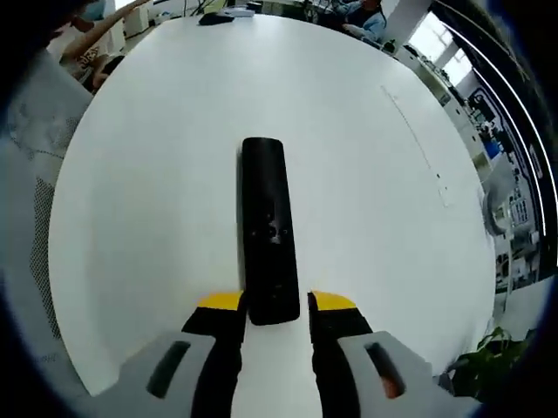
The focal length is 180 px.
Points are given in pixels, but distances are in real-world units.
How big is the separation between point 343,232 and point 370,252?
3.7 centimetres

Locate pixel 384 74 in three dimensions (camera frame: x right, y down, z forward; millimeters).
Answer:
(309, -390, 352)

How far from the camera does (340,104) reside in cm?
22.3

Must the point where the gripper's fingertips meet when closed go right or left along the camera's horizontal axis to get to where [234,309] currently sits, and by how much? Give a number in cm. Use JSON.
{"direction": "left", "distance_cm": 3.3}

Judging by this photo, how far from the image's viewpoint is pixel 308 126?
0.191m

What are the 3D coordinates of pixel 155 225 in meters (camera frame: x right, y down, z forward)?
(-0.098, 0.012, 0.124)

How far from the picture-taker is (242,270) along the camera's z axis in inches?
5.13

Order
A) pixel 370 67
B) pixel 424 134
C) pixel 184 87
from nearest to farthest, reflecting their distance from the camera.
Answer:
pixel 184 87 < pixel 424 134 < pixel 370 67

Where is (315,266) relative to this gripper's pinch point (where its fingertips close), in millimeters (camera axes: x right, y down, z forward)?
(20, -9, 16)

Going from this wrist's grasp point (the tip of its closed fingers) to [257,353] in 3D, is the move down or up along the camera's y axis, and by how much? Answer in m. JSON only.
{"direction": "down", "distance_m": 0.057}

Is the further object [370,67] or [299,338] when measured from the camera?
[370,67]

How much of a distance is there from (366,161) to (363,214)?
0.070 metres

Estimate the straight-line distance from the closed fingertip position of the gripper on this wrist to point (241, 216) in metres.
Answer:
0.066

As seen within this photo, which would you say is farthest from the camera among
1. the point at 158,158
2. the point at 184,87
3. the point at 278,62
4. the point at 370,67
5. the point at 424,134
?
the point at 370,67

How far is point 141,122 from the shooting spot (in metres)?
0.148

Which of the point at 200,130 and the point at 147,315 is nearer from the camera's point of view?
the point at 147,315

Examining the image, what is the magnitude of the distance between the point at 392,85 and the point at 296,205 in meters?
0.468

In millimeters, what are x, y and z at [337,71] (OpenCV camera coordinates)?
(116, -266, 267)

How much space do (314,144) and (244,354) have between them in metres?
0.206

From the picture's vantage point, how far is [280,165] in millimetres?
154

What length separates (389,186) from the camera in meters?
0.193

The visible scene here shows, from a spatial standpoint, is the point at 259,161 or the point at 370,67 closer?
the point at 259,161

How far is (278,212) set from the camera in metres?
0.139

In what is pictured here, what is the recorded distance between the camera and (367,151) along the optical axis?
20.2 cm

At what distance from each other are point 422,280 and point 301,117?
0.830 ft

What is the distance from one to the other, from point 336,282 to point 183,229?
0.434 feet

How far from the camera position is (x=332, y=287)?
0.463ft
